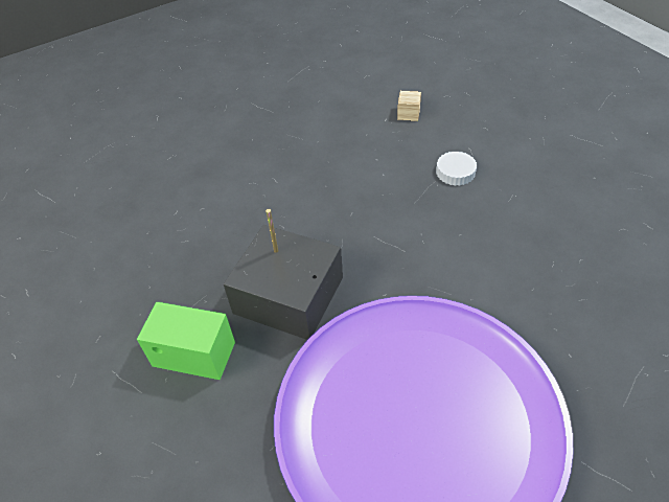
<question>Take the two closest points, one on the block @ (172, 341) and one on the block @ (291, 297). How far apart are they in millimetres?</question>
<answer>28 mm</answer>
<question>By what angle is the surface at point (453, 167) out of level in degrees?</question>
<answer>0 deg</answer>
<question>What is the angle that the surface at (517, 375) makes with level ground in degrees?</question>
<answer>19 deg</answer>
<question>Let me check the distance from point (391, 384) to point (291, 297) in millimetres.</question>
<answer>121 mm</answer>
